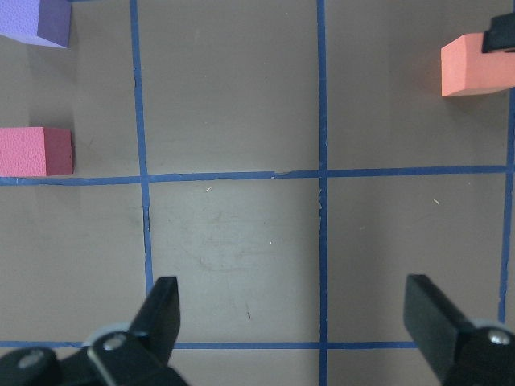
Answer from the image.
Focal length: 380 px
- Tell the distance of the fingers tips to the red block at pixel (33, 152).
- The gap is 0.419 m.
